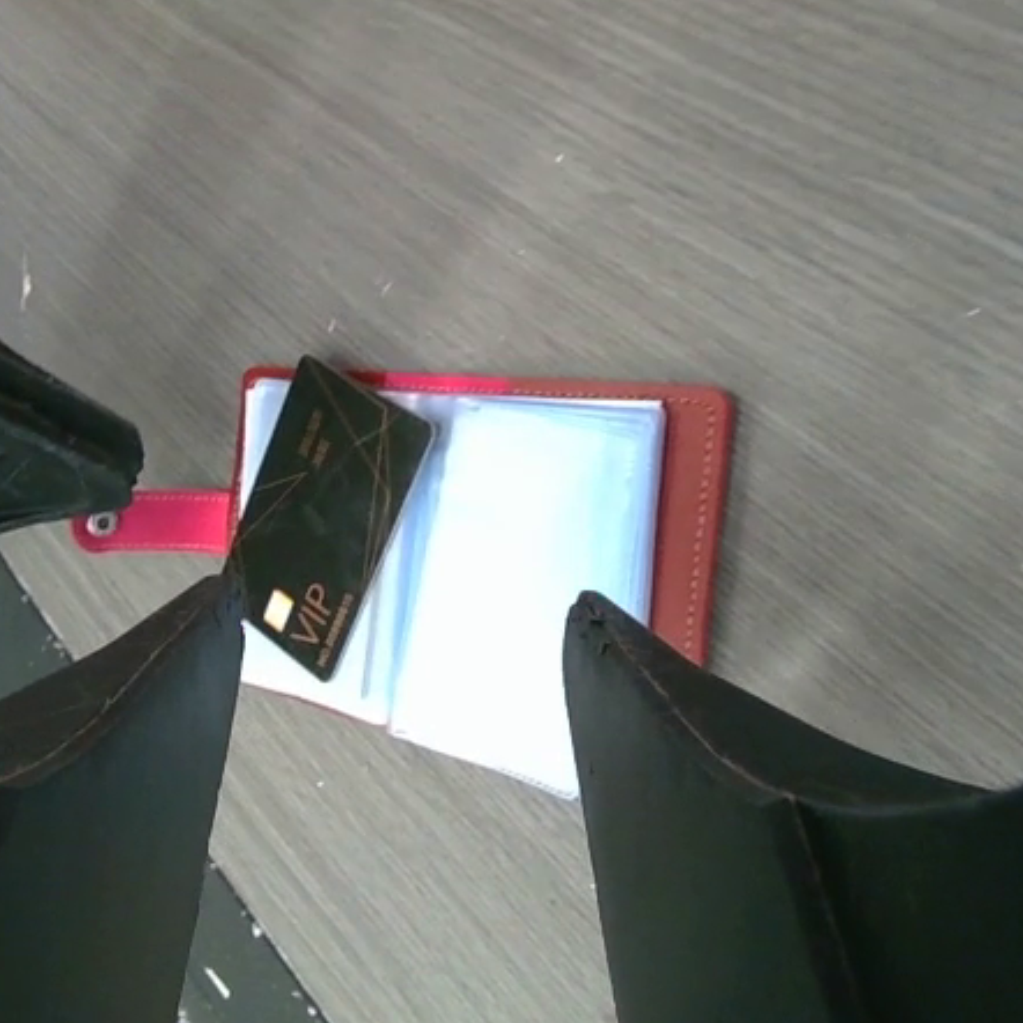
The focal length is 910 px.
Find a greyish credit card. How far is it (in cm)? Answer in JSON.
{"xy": [343, 459], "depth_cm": 26.3}
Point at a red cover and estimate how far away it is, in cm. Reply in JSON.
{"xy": [167, 517], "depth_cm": 30.5}
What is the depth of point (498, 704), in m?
0.237
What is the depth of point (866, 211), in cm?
19.6
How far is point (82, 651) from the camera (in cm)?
35.3
